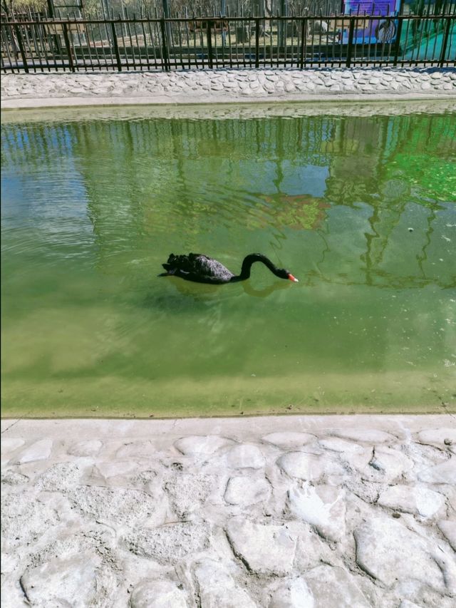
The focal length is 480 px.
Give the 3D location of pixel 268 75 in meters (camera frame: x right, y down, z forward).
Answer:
(1.58, -8.97, 18.88)

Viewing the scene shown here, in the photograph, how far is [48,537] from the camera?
9.66ft

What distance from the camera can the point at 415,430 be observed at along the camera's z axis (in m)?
3.89

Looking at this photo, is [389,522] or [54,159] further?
[54,159]

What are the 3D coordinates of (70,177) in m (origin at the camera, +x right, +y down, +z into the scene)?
(-3.34, -2.67, 10.16)

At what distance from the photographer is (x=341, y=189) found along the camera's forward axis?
31.7ft

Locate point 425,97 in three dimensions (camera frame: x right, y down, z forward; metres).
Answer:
(7.62, -7.97, 18.50)

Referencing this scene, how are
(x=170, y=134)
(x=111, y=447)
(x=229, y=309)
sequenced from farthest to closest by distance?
(x=170, y=134)
(x=229, y=309)
(x=111, y=447)

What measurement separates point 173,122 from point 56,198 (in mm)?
7755

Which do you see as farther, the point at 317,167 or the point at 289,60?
the point at 289,60

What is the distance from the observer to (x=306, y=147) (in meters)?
12.6

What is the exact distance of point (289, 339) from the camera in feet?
17.4

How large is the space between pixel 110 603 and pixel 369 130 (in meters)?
14.6

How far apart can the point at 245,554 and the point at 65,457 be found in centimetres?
154

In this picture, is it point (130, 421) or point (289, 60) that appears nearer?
point (130, 421)

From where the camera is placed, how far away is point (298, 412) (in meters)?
4.26

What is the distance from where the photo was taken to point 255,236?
758 cm

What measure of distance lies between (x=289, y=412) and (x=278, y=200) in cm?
551

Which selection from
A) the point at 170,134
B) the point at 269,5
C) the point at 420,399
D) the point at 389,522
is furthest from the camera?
the point at 269,5

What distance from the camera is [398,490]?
335 cm

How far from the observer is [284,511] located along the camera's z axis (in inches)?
125

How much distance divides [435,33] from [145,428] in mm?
22254

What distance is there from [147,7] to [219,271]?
913 inches
